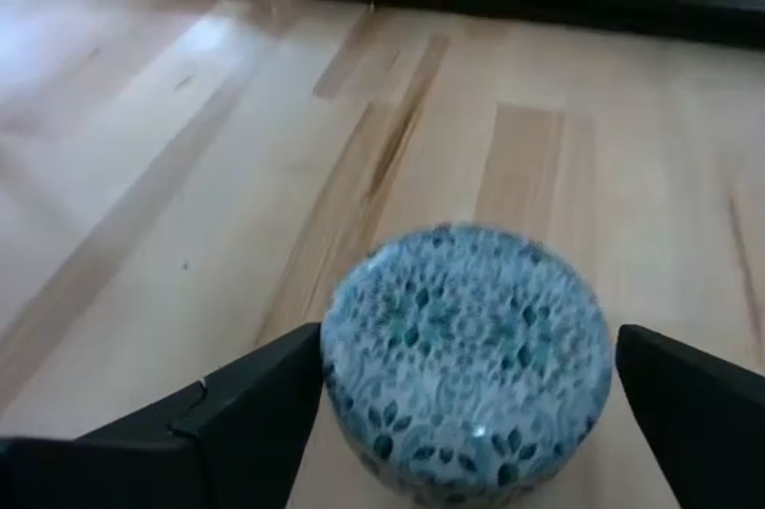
For the fingers to line up with the round blue patterned holder seen at (462, 364), the hand should shift 4 mm to the left.
